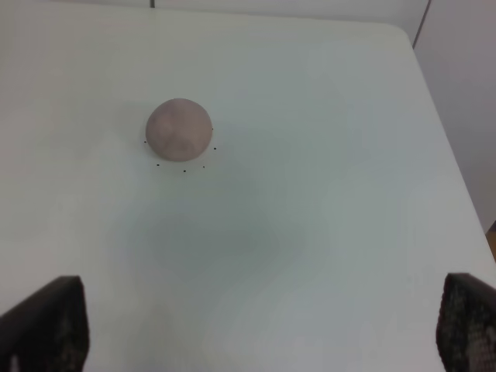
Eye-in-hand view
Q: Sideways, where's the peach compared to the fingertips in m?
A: left by 0.072 meters
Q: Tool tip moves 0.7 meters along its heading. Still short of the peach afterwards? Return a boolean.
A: false
